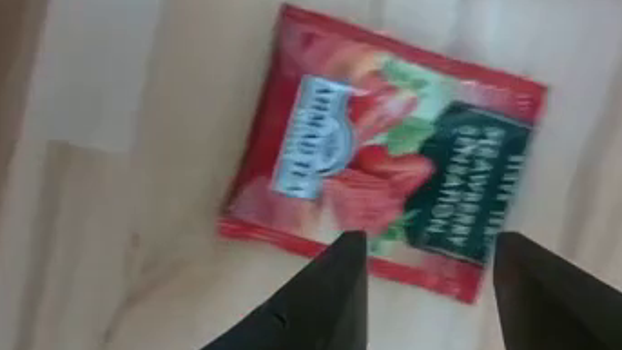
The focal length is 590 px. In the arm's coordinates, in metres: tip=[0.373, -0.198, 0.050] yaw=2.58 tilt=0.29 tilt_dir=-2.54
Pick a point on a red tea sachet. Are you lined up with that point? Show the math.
Red tea sachet: at (383, 180)
Spot straight below the gripper: (391, 200)
Error right in the image ≈ -0.002 m
Error up in the image ≈ 0.006 m
Image right, in the arm's axes = (cos(yaw), sin(yaw)) = (cos(2.58), sin(2.58)) = (-0.846, 0.533)
Image up, in the arm's axes = (-sin(yaw), cos(yaw)) = (-0.533, -0.846)
Move = error right × image right + error up × image up = -0.002 × (-0.846, 0.533) + 0.006 × (-0.533, -0.846) = (-0.002, -0.006) m
Target = tip + move = (0.373, -0.198) + (-0.002, -0.006) = (0.371, -0.204) m
Length of the move = √((-0.002)² + (-0.006)²) = 0.006 m
Lined up (within 0.02 m)? 0.006 < 0.02, so yes
